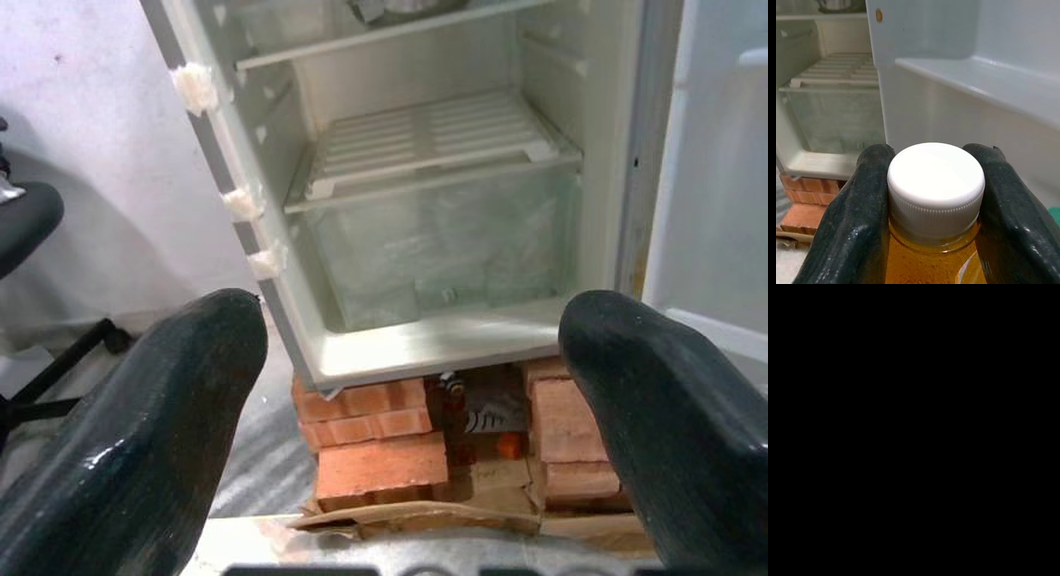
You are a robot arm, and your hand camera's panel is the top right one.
(1) At what distance from the camera does the spot at (923, 69) appear in cm? Number only.
Solution: 29.6
(2) Does the spot at (1059, 102) appear closer to the camera than the spot at (871, 148) in this picture?
Solution: no
(3) Which is closer to the camera if you compare the spot at (1053, 26) and the white cap at (935, 178)?
Solution: white cap at (935, 178)
